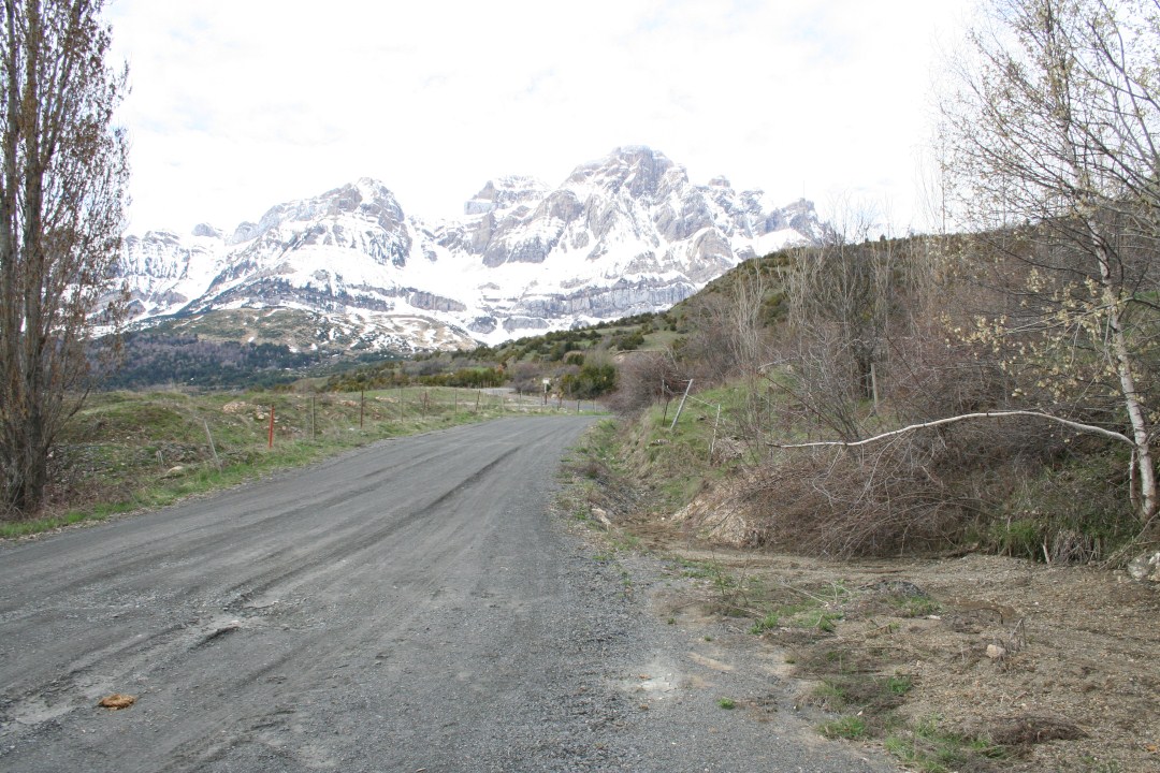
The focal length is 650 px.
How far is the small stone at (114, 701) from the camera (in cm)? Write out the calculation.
Opposite edges: (98, 701), (135, 701)
Physical size ~ 23.0 cm
Apparent size = 135 - 98 = 37 px
Depth = focal length * physical size / apparent size = 650 * 23.0 / 37 = 404.1 cm
